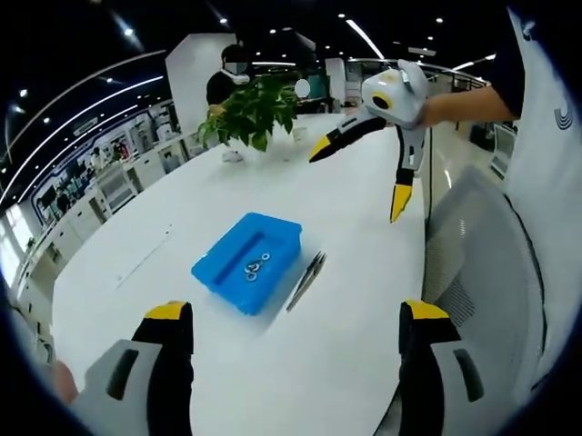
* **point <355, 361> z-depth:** 18.3 centimeters
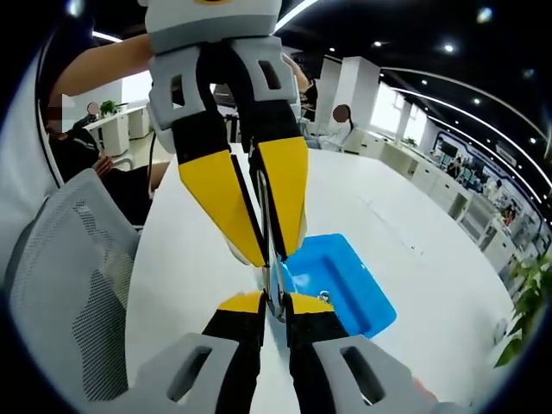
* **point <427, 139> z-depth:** 387.6 centimeters
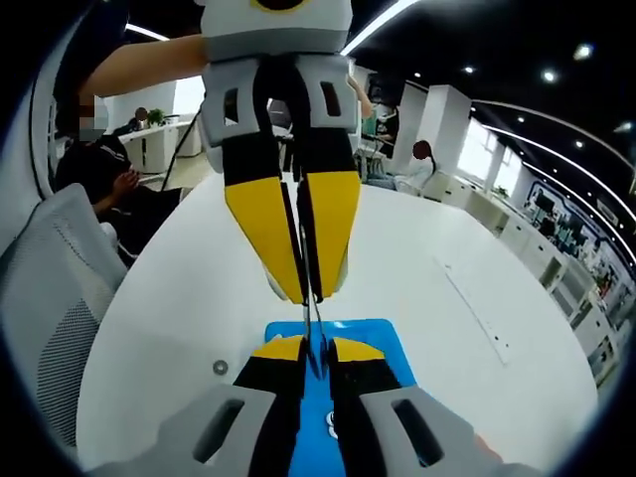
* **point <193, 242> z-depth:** 30.6 centimeters
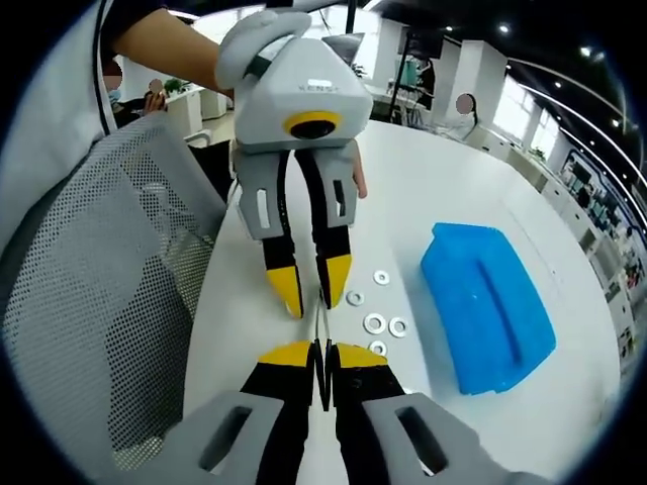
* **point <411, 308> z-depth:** 18.6 centimeters
